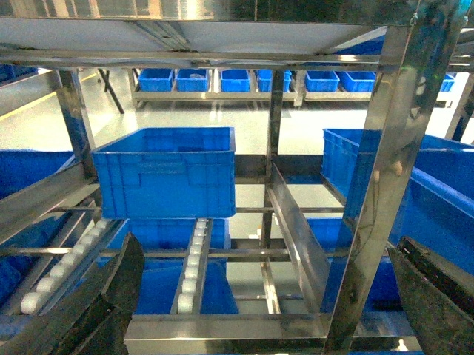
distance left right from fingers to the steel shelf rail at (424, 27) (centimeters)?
12.3 cm to the right, roughly.

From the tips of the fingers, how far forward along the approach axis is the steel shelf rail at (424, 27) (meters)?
0.168 m ahead.

